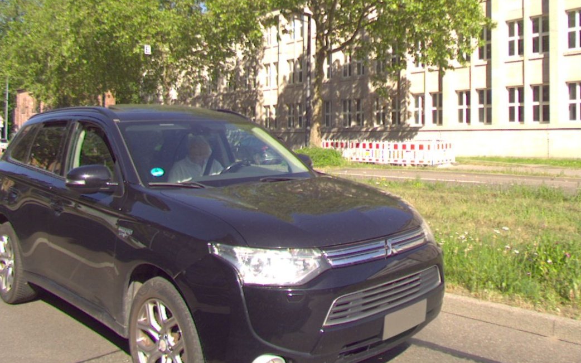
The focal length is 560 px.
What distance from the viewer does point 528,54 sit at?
92.4 ft

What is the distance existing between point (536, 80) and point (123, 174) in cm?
2658

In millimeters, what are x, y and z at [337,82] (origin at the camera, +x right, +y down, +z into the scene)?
(3401, -7026, 39777)

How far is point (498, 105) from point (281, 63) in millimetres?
20262

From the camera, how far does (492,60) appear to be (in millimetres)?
34755

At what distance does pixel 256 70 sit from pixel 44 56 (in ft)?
62.2

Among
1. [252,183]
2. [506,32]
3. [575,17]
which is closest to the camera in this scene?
[252,183]

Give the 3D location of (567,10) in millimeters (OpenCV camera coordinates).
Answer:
(13745, -8213, 26384)

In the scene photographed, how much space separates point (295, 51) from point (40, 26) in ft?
80.7

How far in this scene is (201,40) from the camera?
36067 millimetres

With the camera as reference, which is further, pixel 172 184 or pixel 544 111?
pixel 544 111

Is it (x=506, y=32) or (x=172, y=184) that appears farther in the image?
(x=506, y=32)

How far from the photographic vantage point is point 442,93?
32.3 meters

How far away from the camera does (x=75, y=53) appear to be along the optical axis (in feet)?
125

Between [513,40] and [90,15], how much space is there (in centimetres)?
2635

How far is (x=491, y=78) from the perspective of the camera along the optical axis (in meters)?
29.7

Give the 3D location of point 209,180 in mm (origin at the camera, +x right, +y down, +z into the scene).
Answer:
(-626, -11, 4407)

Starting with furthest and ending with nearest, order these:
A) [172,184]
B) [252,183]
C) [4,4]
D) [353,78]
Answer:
[4,4] > [353,78] > [172,184] > [252,183]

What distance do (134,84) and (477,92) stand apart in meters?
28.1

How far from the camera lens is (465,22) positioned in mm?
20408

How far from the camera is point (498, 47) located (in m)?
29.2

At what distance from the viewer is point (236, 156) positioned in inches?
194

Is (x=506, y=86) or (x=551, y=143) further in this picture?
(x=506, y=86)
